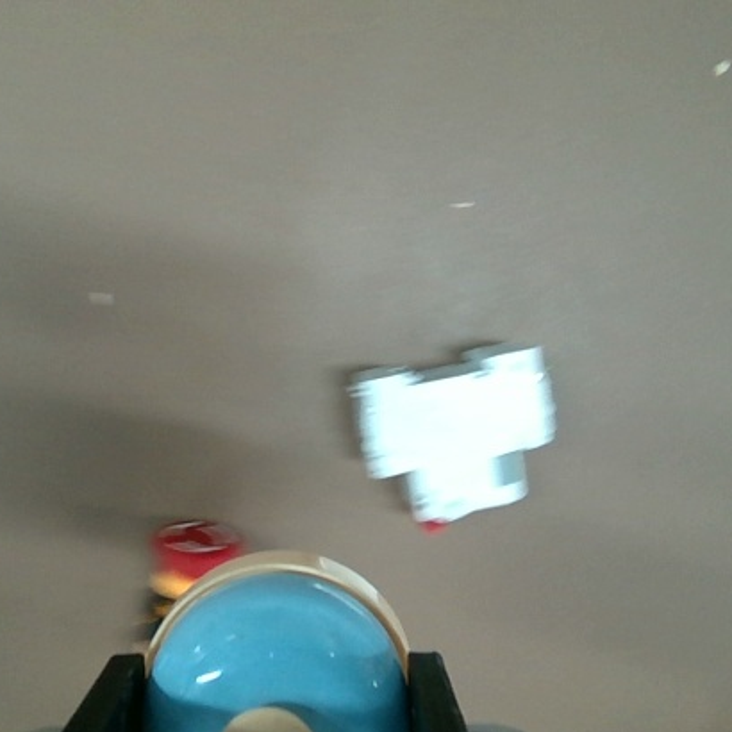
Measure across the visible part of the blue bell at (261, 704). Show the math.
Real span ~ 5.3 cm
Edges: (147, 704), (406, 704)
Apparent span = 406 - 147 = 259 px
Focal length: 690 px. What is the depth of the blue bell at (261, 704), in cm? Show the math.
Distance from the camera = focal length * real span / apparent span = 690 * 5.3 / 259 = 14.1 cm
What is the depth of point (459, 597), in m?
0.349
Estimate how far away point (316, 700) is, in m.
0.131
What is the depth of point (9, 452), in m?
0.320
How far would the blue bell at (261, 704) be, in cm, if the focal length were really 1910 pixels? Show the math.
Distance from the camera = focal length * real span / apparent span = 1910 * 5.3 / 259 = 39.1 cm
